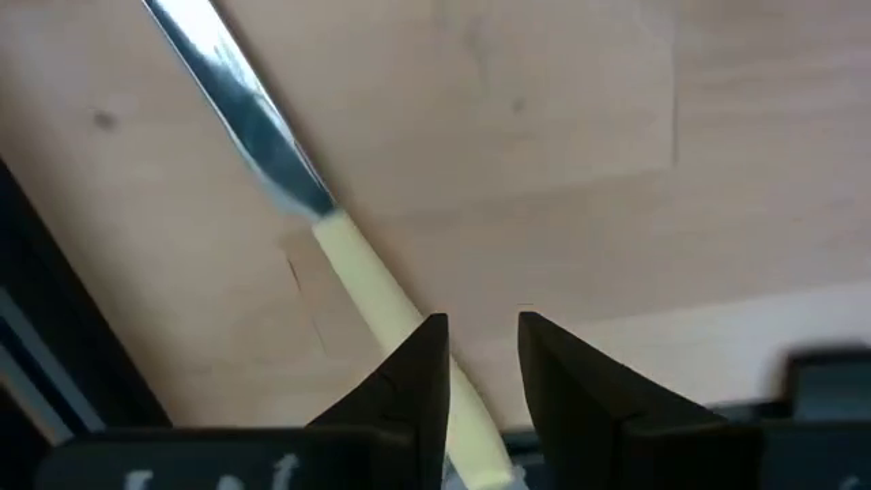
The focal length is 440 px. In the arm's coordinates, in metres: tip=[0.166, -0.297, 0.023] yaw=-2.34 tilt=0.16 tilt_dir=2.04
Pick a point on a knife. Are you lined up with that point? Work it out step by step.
Knife: pixel (294, 177)
Where the gripper would land: (477, 261)
Offset right in the picture ≈ -0.056 m
Offset up in the picture ≈ 0.025 m
Picture right, in the arm's axes = (cos(yaw), sin(yaw)) = (cos(-2.34), sin(-2.34)) = (-0.696, -0.718)
Picture up, in the arm's axes = (-sin(yaw), cos(yaw)) = (0.718, -0.696)
Move = offset right × picture right + offset up × picture up = -0.056 × (-0.696, -0.718) + 0.025 × (0.718, -0.696) = (0.057, 0.023) m
Target = tip + move = (0.166, -0.297) + (0.057, 0.023) = (0.223, -0.274) m
Distance to move = √(0.057² + 0.023²) = 0.061 m
Lined up (within 0.02 m)? 0.061 ≥ 0.02, so no
